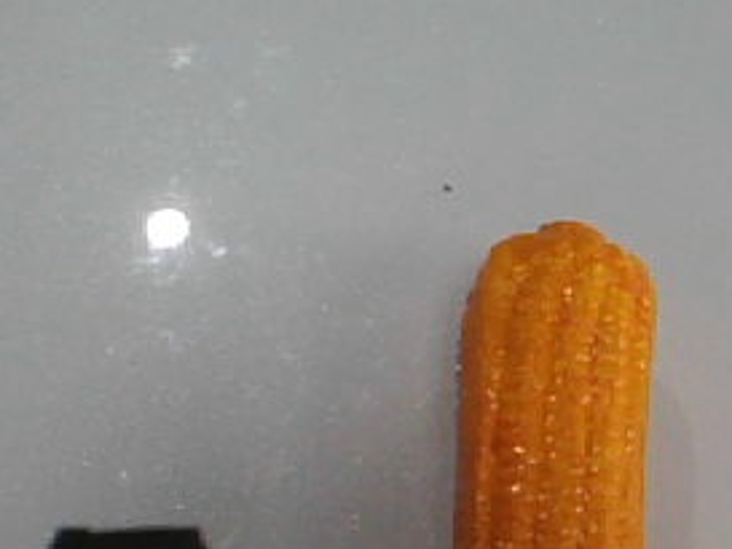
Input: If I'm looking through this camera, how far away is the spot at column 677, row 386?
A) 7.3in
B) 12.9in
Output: B) 12.9in
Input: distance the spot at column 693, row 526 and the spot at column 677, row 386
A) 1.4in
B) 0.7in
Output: A) 1.4in
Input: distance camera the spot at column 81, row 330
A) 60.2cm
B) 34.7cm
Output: B) 34.7cm
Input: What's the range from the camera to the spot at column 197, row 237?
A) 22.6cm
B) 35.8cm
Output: B) 35.8cm
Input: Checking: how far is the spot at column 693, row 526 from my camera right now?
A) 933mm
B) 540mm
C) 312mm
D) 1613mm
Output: C) 312mm
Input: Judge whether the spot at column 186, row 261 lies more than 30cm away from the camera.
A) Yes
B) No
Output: A) Yes
